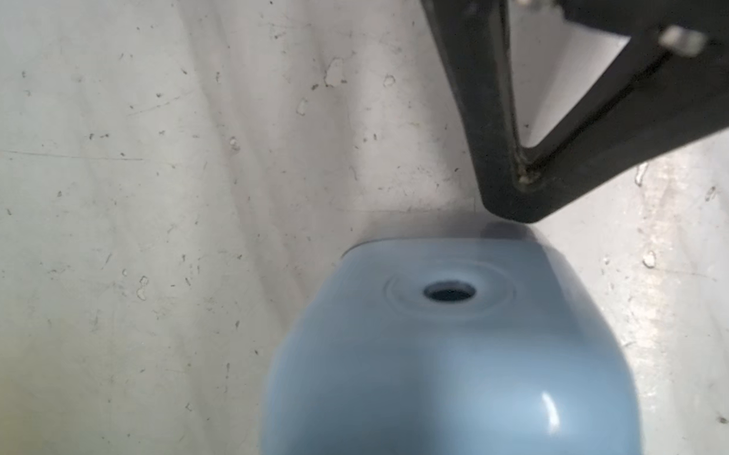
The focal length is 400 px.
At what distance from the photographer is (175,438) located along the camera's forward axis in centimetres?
17.0

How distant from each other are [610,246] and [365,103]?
0.087 metres

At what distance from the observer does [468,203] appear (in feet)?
0.399

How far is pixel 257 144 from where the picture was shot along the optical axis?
139mm

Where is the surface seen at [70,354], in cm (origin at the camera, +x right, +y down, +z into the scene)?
(-10.5, 4.2, 17.6)

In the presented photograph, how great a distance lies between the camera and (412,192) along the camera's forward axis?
12.6 centimetres

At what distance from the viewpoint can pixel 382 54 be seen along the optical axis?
0.121 m

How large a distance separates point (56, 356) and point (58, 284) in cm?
2.6

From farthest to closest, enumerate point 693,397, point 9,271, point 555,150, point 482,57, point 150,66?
1. point 9,271
2. point 150,66
3. point 693,397
4. point 555,150
5. point 482,57

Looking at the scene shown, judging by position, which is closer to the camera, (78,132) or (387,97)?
(387,97)

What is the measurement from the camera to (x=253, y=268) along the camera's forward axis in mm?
148

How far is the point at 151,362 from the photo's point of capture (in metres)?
0.166

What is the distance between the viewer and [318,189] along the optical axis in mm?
135

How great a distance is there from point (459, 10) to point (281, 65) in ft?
0.288

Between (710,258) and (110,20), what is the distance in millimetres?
205

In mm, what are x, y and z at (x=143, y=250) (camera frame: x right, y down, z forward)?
(-75, 6, 159)

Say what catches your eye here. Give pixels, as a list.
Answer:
- light blue pencil sharpener (449, 378)

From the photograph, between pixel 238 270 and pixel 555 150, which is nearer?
pixel 555 150
